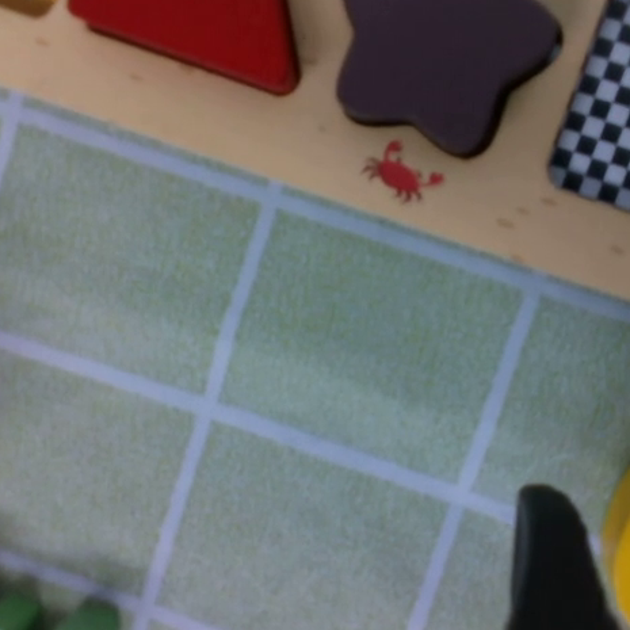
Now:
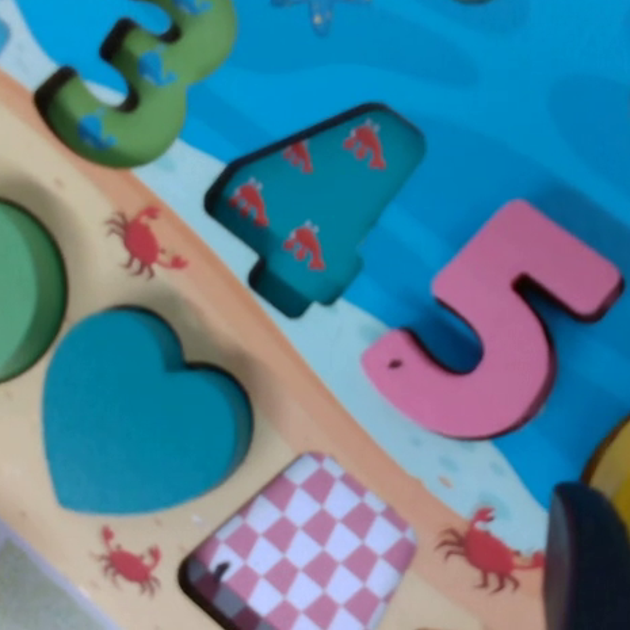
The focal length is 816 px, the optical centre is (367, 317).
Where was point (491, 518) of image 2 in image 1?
out of view
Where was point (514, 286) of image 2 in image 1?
out of view
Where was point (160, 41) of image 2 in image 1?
out of view
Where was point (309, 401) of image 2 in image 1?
out of view
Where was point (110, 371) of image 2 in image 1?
out of view
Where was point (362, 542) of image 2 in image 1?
out of view
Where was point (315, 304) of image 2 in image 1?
out of view
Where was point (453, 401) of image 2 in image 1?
out of view
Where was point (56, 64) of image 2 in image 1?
out of view
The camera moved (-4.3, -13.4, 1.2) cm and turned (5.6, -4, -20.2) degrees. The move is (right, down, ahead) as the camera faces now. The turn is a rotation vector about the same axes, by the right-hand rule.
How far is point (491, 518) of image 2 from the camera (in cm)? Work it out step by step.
In image 1: out of view, so can't triangulate
Depth ≈ 13.1 cm
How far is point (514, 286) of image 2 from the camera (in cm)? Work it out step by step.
In image 1: out of view, so can't triangulate
Depth ≈ 12.4 cm
